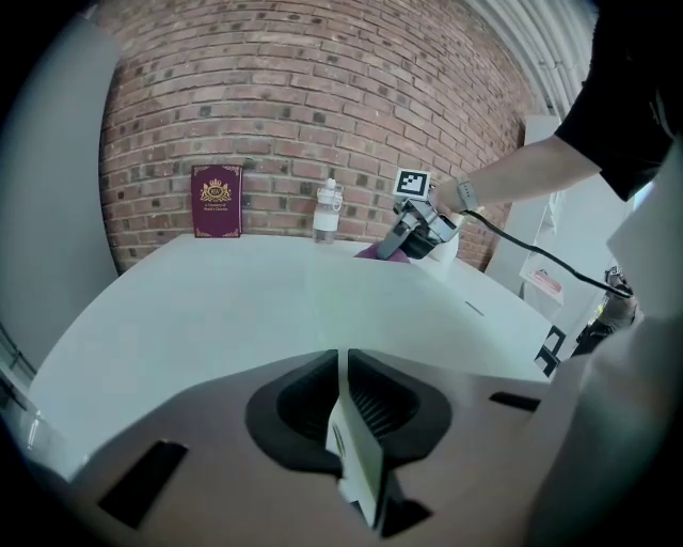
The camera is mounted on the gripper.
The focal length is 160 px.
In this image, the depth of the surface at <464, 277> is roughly 21 inches.
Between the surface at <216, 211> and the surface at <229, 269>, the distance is 10 inches.
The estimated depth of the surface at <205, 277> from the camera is 10 inches.
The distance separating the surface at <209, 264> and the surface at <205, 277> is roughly 2 inches.
